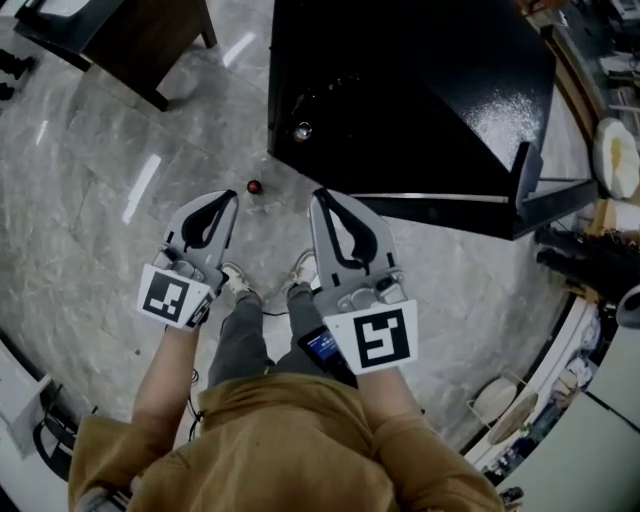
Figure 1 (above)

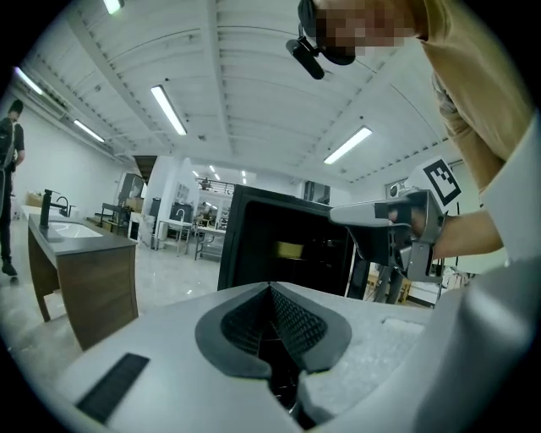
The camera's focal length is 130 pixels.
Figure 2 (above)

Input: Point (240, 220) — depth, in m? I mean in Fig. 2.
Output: 0.29
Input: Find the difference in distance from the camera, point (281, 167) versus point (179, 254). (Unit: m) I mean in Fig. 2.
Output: 0.78
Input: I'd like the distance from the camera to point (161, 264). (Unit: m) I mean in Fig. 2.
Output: 1.85
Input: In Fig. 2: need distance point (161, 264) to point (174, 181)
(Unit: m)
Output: 2.21
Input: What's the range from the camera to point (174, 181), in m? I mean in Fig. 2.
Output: 2.93
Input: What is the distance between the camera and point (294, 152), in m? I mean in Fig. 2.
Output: 2.92
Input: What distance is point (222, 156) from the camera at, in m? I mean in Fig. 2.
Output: 3.22
